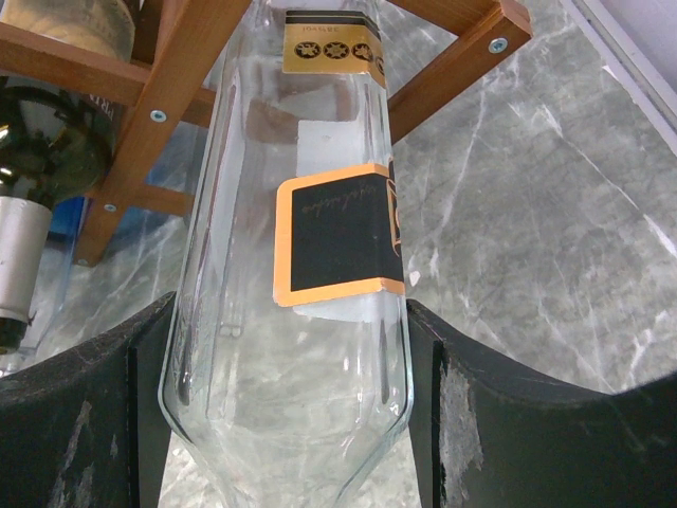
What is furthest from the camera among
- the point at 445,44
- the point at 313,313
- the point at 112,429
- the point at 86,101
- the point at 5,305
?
the point at 445,44

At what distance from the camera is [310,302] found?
4.64 inches

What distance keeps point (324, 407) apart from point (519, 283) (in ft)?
0.77

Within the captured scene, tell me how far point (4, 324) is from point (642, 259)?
355 mm

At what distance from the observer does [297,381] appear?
0.11m

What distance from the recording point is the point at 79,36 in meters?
0.23

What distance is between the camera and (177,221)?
0.38 m

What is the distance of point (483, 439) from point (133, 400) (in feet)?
0.25

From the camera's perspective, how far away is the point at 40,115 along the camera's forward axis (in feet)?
0.70

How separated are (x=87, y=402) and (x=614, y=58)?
1.382 feet

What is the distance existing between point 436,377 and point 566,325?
22.0cm

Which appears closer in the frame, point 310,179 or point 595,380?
point 310,179

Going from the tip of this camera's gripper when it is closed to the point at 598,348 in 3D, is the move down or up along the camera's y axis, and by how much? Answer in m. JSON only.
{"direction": "down", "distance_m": 0.039}

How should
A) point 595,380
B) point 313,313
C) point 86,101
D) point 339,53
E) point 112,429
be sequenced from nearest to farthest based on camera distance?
point 112,429 → point 313,313 → point 339,53 → point 86,101 → point 595,380

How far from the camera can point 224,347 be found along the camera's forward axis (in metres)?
0.11

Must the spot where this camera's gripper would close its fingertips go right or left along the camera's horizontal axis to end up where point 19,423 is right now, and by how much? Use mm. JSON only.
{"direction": "left", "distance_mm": 32}

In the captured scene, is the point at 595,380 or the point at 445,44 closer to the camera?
the point at 595,380

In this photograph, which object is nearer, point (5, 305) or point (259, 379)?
point (259, 379)

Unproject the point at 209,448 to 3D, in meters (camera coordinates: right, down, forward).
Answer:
(-0.030, 0.046, 0.106)

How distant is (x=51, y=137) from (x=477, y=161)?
0.28 m

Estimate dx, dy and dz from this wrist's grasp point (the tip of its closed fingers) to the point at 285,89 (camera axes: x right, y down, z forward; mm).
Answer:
(-4, -74, 6)

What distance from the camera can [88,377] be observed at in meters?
0.08

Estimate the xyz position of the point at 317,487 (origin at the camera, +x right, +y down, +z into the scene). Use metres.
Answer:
(-0.005, 0.058, 0.113)

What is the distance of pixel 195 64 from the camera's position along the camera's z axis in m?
0.19

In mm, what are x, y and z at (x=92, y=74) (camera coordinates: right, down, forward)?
(-112, -81, 200)

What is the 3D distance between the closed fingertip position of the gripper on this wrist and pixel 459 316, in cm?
18.4

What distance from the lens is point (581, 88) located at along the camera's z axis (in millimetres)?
357
